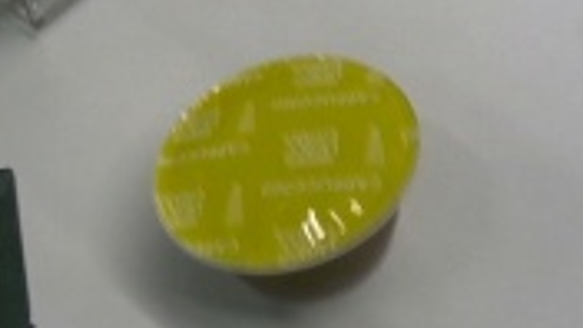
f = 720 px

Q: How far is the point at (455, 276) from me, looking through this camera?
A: 6.7 in
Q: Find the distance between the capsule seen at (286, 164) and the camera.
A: 5.4 in
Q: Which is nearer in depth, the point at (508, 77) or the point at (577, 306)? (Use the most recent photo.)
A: the point at (577, 306)
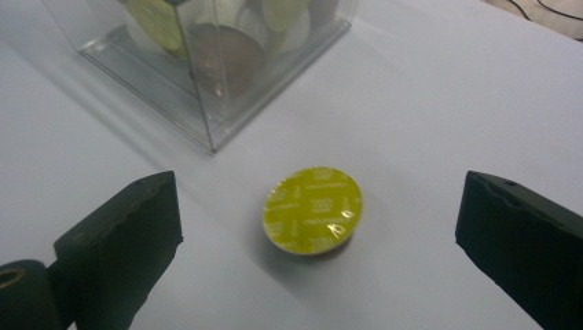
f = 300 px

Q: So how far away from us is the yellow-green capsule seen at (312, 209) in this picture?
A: 6.1 in
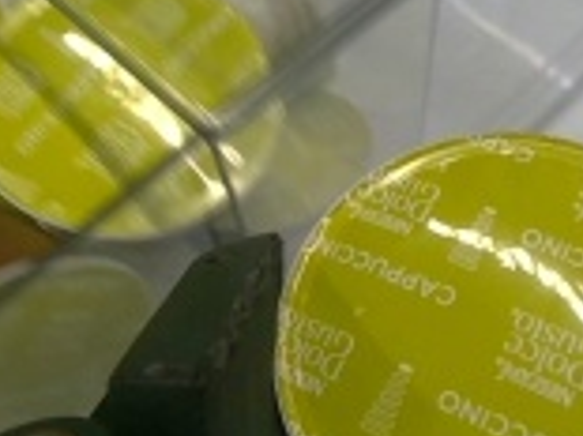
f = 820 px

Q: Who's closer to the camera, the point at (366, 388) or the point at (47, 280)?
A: the point at (366, 388)
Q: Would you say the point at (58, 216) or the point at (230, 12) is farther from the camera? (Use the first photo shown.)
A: the point at (230, 12)
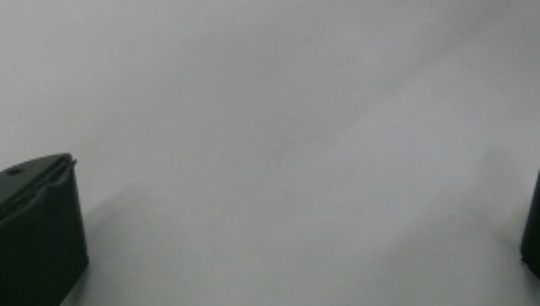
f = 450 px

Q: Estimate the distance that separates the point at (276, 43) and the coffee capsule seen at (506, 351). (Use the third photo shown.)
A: 4.1 in
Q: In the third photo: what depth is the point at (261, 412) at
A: 3.4 in
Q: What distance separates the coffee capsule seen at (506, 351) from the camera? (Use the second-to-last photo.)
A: 3.2 in
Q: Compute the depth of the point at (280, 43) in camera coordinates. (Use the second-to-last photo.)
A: 6.8 in
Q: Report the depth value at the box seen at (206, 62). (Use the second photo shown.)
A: 5.8 in
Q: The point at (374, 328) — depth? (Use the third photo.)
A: 3.4 in
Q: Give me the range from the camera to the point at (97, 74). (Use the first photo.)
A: 7.3 in
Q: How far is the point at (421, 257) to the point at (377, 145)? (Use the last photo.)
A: 1.1 in
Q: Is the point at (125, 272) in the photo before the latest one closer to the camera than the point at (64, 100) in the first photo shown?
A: yep
